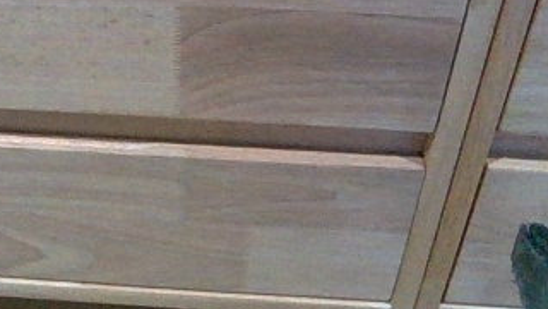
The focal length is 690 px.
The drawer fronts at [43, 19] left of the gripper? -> Yep
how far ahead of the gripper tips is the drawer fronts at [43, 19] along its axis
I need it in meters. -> 0.304
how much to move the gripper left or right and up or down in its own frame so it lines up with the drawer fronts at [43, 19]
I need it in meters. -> 0.090 left, then 0.096 down
